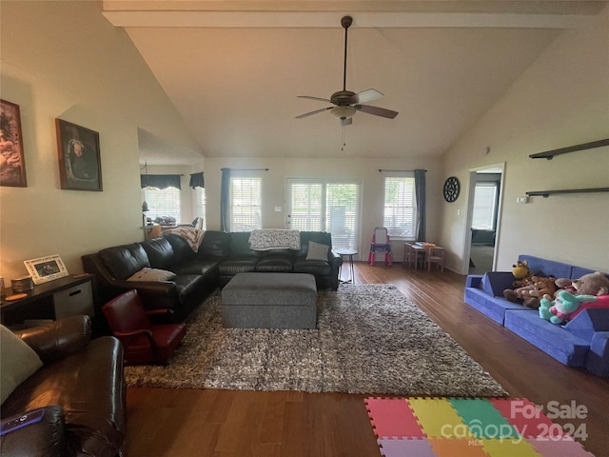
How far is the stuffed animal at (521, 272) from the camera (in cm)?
339.7
